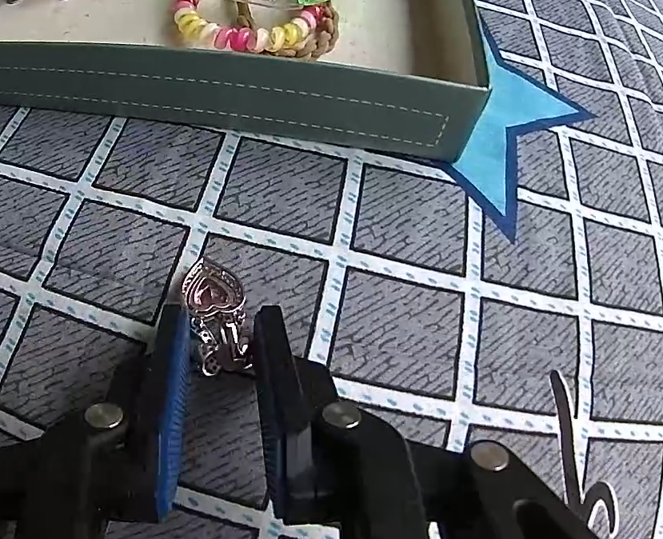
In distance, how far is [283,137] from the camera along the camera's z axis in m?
0.164

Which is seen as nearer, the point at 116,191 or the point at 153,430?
the point at 153,430

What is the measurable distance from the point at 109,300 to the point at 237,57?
0.262 feet

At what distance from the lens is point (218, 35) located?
0.157 meters

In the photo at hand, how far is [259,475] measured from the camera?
118 mm

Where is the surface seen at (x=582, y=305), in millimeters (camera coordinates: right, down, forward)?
(85, 14, 151)

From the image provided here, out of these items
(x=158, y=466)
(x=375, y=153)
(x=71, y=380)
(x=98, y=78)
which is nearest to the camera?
(x=158, y=466)

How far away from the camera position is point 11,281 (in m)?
0.127

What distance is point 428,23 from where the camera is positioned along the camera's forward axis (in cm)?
19.7

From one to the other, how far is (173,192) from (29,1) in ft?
0.468

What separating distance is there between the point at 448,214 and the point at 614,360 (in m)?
0.077

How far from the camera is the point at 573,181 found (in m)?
0.173

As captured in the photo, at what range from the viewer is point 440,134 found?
0.154 metres

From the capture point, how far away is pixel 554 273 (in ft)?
0.508

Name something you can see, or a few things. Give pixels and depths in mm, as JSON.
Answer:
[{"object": "teal tray", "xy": [150, 93], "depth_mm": 146}, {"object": "silver heart-shaped clip", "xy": [214, 309], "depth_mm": 130}]

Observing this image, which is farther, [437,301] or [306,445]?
[437,301]

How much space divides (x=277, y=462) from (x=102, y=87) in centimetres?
13.2

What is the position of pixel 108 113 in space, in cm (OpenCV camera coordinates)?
(-7.9, -5.6, 15.7)
